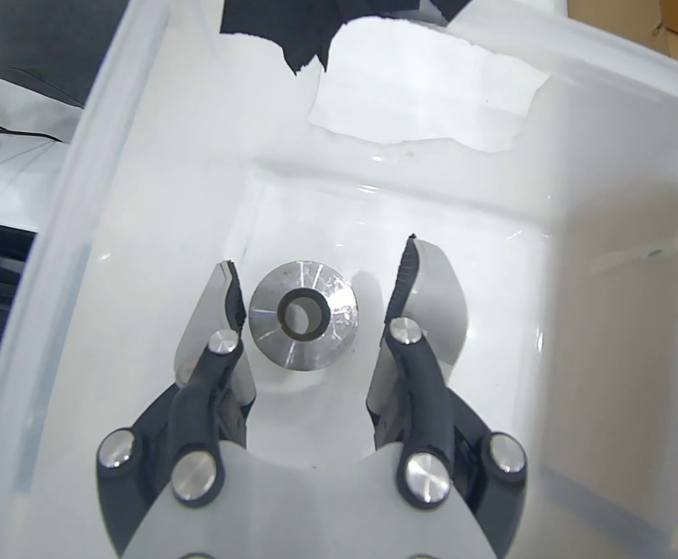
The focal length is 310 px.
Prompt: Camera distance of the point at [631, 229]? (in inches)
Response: Estimated at 5.1 inches.

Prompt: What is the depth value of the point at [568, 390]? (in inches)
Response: 5.8 inches.

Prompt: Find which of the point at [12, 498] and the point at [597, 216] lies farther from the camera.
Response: The point at [597, 216], I'd say.

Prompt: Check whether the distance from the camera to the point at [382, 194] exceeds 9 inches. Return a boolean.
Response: false

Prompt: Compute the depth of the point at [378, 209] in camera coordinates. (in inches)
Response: About 6.6 inches.

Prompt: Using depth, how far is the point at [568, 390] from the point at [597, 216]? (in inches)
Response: Just about 3.3 inches.

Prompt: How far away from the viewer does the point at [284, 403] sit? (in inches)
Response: It's 6.0 inches away.

